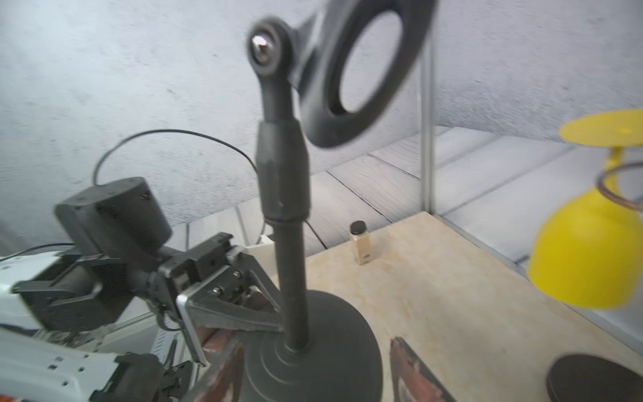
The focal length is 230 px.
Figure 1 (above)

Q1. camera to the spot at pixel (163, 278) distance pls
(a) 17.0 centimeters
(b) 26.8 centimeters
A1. a

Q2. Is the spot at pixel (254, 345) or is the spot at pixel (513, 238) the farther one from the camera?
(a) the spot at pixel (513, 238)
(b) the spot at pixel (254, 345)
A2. a

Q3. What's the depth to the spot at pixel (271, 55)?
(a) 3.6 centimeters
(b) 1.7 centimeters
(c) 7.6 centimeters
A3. c

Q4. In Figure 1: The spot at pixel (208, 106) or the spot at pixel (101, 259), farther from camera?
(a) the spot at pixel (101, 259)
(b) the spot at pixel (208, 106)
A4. b

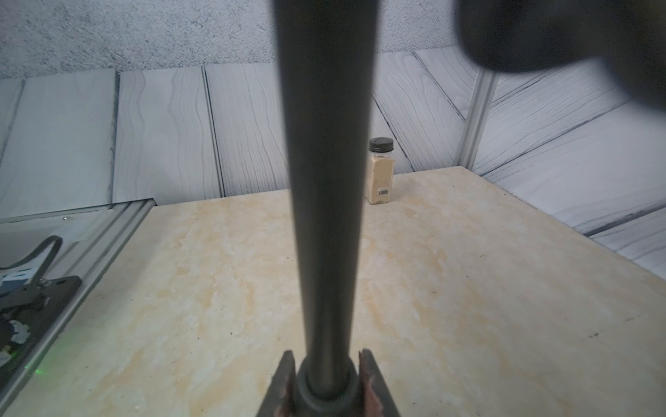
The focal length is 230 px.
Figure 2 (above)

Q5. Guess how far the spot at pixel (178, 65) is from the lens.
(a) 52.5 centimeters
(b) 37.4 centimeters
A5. b

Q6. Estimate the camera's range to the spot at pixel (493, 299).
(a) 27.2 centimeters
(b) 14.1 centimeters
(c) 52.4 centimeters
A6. a

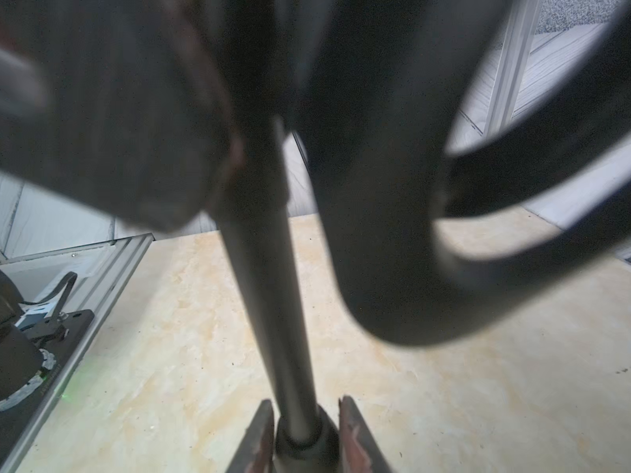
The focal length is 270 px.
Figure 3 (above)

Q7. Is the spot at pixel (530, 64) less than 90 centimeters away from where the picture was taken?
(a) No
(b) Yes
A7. b

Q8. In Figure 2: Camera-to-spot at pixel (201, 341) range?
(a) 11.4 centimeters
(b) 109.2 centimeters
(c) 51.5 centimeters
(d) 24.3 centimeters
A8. d

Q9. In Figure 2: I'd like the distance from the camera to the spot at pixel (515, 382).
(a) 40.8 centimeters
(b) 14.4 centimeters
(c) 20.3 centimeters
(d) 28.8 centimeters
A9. c

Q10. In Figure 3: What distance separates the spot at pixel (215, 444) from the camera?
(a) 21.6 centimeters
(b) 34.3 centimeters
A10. a

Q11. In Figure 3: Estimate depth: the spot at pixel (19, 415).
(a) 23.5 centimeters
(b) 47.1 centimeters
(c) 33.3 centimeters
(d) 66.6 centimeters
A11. a

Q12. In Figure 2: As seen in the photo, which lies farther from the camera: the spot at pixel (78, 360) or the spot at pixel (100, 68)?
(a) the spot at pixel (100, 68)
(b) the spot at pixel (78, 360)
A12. a

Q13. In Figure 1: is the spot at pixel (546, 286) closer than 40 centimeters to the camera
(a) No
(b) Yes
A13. b

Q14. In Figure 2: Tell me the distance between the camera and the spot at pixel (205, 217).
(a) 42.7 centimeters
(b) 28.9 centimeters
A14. a

